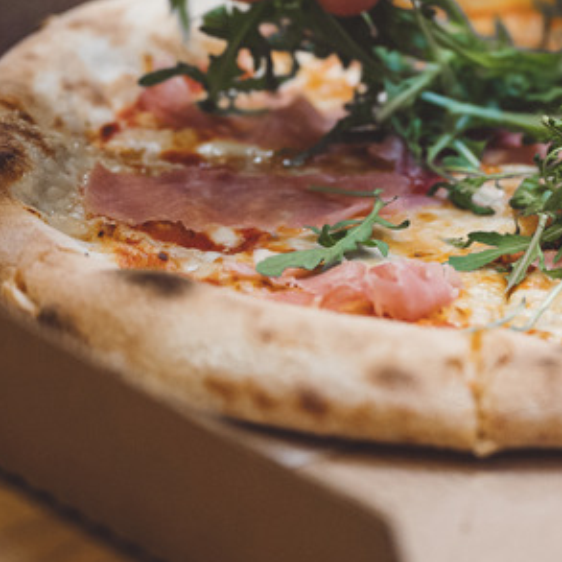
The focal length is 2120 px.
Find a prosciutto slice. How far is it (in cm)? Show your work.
Position in the image: (242, 196)
Endpoints: (85, 196), (422, 196)
Apparent span = 422 − 85 = 337 px
Real span ≈ 9.7 cm
Distance from the camera = focal length × real span ÷ apparent span = 2120 × 9.7 ÷ 337 = 61.0 cm
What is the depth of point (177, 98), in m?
0.675
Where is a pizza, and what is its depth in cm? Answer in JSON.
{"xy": [486, 250], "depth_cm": 57.5}
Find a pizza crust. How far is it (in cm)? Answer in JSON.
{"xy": [497, 359], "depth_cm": 50.4}
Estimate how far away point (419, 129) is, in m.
0.650
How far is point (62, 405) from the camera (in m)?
0.486
